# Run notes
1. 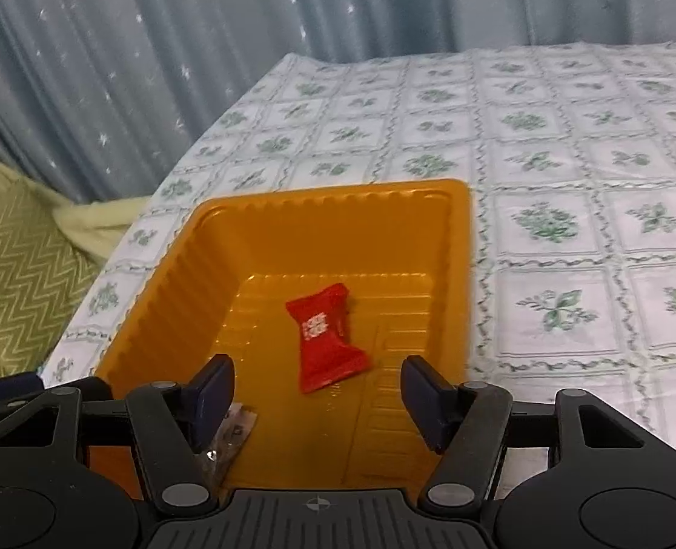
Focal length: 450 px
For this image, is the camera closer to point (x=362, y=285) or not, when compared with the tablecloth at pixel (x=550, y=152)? yep
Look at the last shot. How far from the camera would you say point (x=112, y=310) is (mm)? 398 millimetres from the camera.
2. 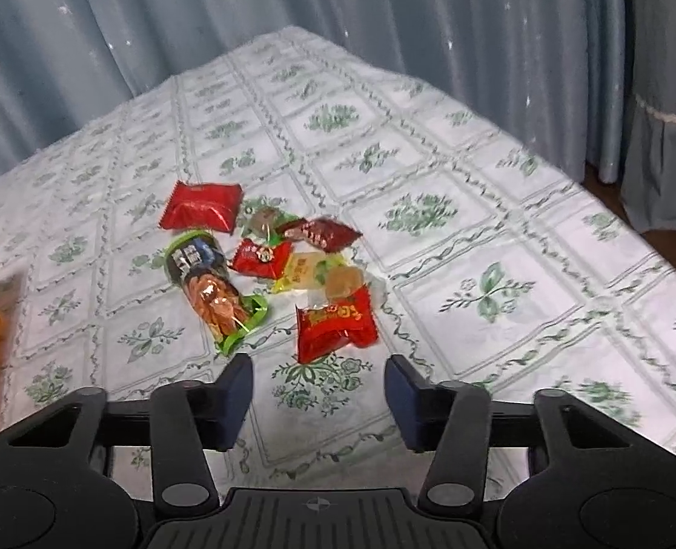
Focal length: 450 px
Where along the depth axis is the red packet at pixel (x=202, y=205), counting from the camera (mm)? 355 millimetres, roughly.
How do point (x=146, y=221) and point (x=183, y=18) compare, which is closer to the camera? Point (x=146, y=221), I think.
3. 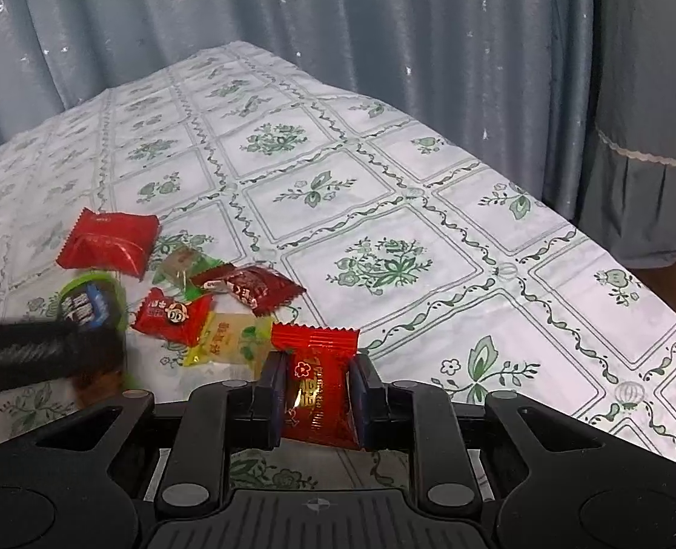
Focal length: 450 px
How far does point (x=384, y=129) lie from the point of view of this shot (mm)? The depth is 353 millimetres.
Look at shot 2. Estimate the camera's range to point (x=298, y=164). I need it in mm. It's 398 millimetres away.
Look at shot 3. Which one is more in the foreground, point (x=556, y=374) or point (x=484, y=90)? Looks like point (x=556, y=374).
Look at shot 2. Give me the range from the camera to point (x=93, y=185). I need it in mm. It's about 506 millimetres away.
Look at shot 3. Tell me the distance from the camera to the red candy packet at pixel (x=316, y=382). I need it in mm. Estimated at 135 millimetres.
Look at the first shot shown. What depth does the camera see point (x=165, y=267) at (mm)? That's 315 millimetres.
